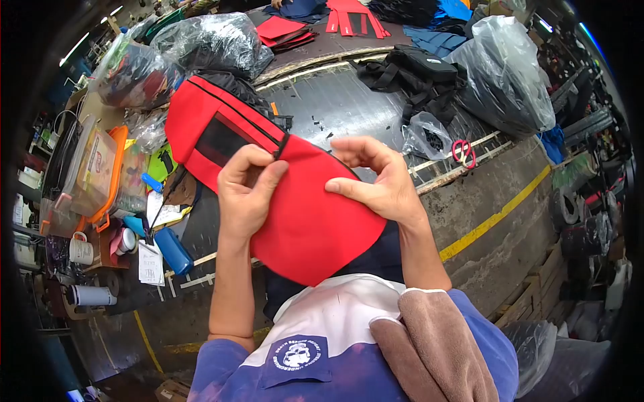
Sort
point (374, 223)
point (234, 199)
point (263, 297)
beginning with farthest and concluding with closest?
point (263, 297) > point (374, 223) > point (234, 199)

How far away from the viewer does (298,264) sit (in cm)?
38.7

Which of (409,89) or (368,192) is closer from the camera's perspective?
(368,192)

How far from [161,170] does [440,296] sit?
83.8cm

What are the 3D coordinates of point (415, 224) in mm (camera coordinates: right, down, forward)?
(124, 20, 265)

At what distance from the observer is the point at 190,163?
1.518 ft

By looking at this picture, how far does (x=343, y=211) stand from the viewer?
289 mm

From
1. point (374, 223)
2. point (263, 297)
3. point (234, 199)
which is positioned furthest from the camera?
point (263, 297)

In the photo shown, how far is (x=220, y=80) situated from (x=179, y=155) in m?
0.248

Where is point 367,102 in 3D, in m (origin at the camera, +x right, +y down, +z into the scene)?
(0.142, -0.364, 0.614)

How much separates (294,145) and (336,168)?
0.201ft

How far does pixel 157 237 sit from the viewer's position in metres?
0.445

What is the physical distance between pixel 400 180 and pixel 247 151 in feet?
0.631

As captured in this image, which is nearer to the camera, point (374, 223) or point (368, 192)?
point (368, 192)

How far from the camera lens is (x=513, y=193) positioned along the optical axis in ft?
4.306

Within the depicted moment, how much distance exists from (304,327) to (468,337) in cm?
25.6

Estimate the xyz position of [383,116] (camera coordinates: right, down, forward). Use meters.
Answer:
(0.188, -0.303, 0.596)

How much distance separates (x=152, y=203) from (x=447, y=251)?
5.214ft

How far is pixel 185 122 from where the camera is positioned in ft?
1.385

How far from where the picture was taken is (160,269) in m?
0.463

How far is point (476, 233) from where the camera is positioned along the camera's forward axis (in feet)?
4.010

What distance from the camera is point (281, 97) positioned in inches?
24.54

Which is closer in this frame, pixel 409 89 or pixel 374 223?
pixel 374 223
